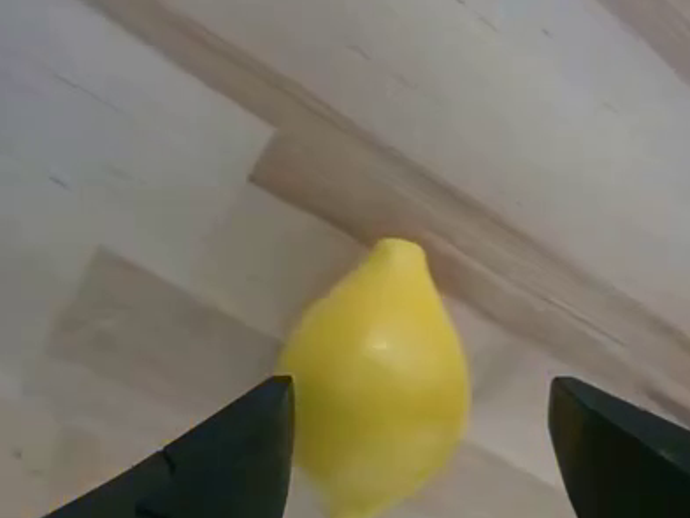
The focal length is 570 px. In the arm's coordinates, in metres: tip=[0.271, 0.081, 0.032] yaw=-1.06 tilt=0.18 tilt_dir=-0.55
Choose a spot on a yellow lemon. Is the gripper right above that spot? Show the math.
Yellow lemon: pixel (373, 380)
Where the gripper would land: (414, 360)
Gap right in the image ≈ -0.009 m
Gap up in the image ≈ -0.004 m
Image right, in the arm's axes = (cos(yaw), sin(yaw)) = (cos(-1.06), sin(-1.06)) = (0.489, -0.872)
Image up, in the arm's axes = (-sin(yaw), cos(yaw)) = (0.872, 0.489)
Move = gap right · image right + gap up · image up = -0.009 · (0.489, -0.872) + (-0.004) · (0.872, 0.489) = (-0.008, 0.006) m
Goal = tip + move = (0.271, 0.081) + (-0.008, 0.006) = (0.263, 0.087) m
Distance to move = √((-0.008)² + 0.006²) = 0.010 m
Lined up (within 0.02 m)? 0.010 < 0.02, so yes
